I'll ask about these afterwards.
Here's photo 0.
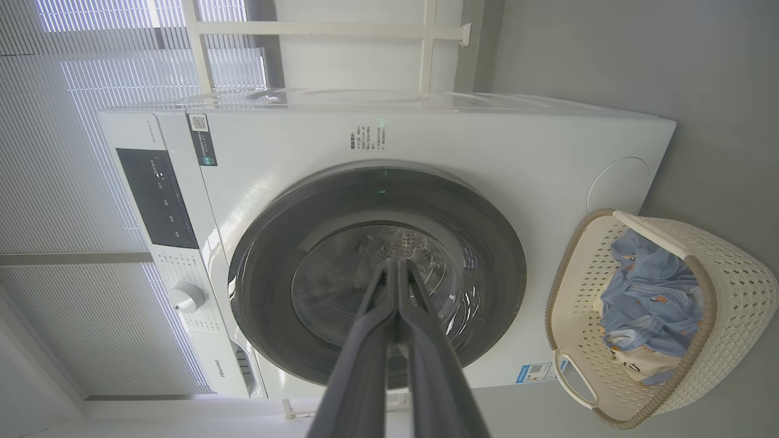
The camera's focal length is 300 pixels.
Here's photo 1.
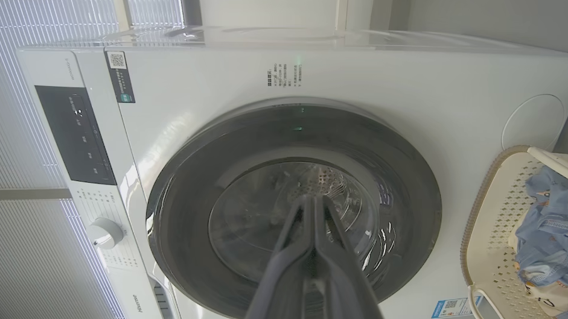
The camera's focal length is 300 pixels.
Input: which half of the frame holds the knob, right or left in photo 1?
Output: left
